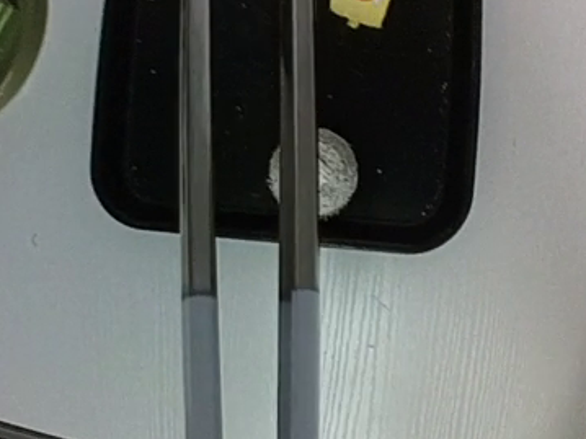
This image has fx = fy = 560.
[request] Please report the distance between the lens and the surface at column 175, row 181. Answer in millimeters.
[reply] 374 mm
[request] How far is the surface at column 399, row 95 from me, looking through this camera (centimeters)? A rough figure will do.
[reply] 35 cm
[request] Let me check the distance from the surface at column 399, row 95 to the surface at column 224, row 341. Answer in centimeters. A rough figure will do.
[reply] 20 cm
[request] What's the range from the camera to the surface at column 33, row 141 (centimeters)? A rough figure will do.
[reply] 38 cm
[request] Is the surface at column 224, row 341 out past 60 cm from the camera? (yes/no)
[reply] No
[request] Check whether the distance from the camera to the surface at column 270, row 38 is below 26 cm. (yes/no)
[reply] No
